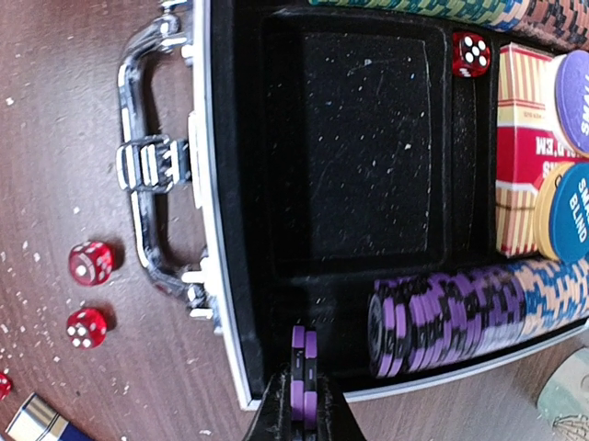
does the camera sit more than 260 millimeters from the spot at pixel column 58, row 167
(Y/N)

N.

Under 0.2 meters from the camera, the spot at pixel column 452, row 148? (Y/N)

Y.

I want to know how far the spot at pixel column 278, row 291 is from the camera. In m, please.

The camera is 0.121 meters from the spot at pixel column 278, row 291.

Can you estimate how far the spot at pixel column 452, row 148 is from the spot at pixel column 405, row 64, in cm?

Estimated: 4.1 centimeters.

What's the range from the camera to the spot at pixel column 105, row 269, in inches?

Its depth is about 4.7 inches.

